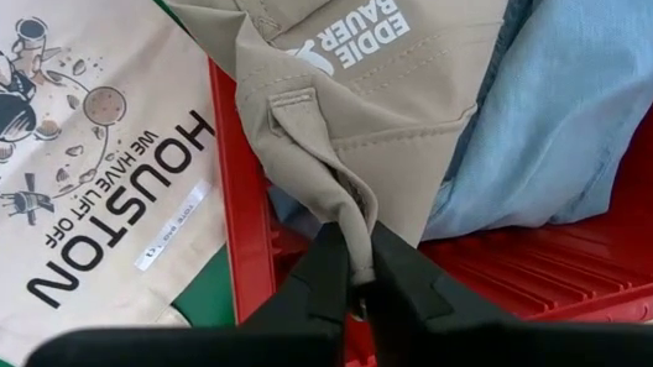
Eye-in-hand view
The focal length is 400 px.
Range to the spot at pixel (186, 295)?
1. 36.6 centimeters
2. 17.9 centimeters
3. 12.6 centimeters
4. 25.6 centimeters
1
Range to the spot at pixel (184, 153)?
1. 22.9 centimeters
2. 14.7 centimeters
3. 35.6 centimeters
3
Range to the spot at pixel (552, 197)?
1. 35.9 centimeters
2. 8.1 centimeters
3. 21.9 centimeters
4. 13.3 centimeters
1
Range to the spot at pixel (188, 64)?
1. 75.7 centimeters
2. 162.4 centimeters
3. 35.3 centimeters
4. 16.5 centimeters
3
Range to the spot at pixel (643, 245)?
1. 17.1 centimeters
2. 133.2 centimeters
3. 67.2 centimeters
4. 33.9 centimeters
4
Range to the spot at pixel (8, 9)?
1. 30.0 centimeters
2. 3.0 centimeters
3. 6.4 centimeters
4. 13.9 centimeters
1
